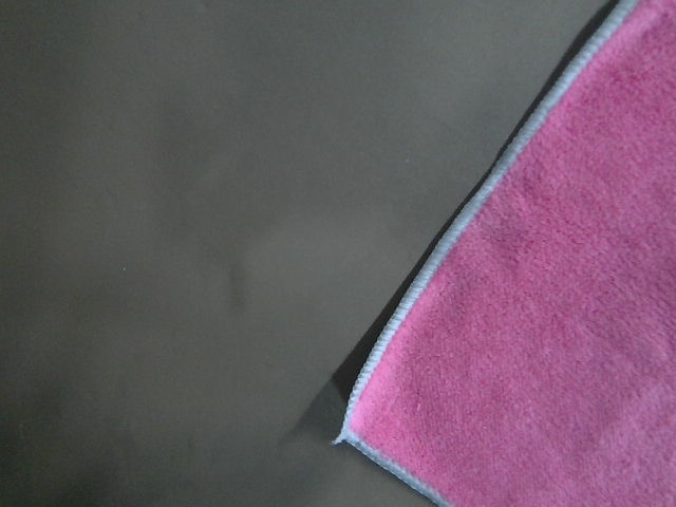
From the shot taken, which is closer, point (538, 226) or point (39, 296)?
point (538, 226)

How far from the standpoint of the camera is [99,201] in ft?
0.762

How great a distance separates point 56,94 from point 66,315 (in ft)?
0.344

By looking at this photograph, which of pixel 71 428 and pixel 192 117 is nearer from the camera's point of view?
pixel 192 117

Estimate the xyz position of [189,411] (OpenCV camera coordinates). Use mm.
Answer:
(-73, 76, 241)

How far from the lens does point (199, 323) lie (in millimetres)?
236

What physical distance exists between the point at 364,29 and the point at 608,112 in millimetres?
111

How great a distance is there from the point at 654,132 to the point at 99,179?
0.813 ft

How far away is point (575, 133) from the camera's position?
0.211 metres

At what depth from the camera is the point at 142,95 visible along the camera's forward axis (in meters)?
0.226

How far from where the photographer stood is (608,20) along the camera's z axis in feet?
0.668

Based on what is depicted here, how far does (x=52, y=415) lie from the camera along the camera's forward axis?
246 mm

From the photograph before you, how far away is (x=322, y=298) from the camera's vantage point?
0.757ft

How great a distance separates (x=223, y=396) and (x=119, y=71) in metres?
0.160

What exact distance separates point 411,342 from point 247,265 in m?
0.084

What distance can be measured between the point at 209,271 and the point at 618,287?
18.5 centimetres

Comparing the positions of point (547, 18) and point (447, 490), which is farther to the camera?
point (447, 490)

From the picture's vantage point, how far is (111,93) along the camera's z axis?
0.226 meters

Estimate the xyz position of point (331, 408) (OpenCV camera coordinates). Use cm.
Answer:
(-0.3, 7.3, 23.6)

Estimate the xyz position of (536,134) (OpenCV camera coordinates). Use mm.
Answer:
(85, -52, 211)

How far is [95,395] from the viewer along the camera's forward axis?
24.3cm
